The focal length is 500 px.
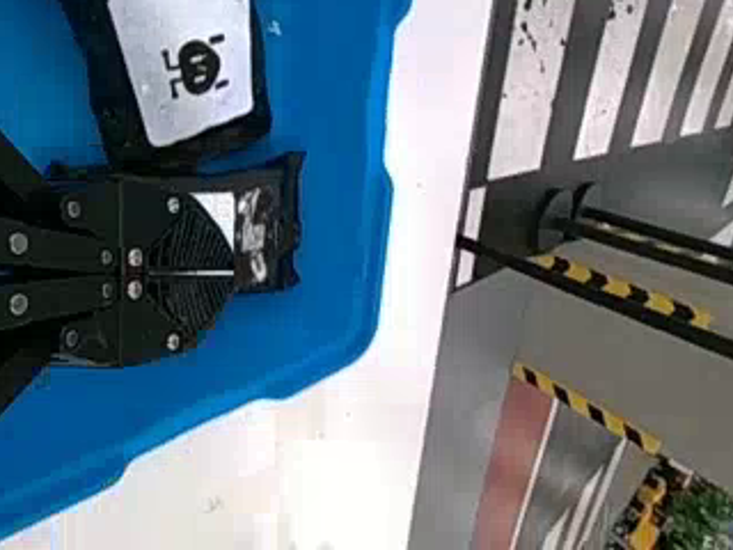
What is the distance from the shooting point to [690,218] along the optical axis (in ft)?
14.909

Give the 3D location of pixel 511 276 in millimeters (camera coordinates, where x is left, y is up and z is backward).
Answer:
(-689, -5, -2318)

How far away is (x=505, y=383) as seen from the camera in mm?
2744

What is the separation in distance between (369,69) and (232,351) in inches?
6.81

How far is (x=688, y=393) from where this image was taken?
205.8 centimetres

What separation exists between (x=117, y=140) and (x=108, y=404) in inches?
4.97

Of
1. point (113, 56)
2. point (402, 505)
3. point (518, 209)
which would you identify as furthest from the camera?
point (518, 209)

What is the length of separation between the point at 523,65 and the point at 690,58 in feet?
6.452

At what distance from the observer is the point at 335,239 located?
304 mm

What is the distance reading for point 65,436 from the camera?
9.00 inches

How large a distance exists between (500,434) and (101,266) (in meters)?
3.146

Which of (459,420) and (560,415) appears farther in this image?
(560,415)

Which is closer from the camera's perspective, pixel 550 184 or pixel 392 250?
pixel 392 250

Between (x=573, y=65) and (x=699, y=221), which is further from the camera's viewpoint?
(x=699, y=221)

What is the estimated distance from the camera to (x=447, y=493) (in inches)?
109.22

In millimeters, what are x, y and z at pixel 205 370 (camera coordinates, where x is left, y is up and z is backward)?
(88, -52, -276)

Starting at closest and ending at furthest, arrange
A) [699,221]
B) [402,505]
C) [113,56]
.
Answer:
[113,56], [402,505], [699,221]

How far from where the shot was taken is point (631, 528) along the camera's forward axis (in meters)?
8.098

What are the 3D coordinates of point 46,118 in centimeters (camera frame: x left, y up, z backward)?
(14.0, 6.9, -22.2)

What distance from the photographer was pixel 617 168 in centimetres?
278.2

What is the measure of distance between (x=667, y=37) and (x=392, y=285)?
9.824 feet

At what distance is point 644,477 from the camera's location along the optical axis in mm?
9419

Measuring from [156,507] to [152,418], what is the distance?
147 millimetres
